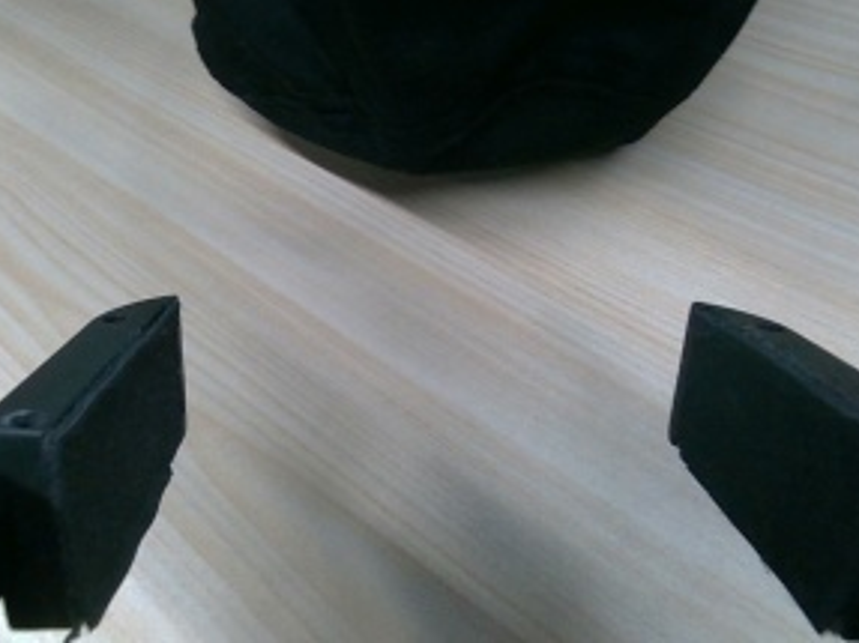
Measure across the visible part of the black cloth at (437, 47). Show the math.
True size ~ 13.3 cm
Edges: (199, 47), (725, 47)
Size in the image = 725 - 199 = 526 px
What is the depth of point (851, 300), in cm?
15.4
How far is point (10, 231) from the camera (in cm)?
18.9
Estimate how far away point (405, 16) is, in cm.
13.4
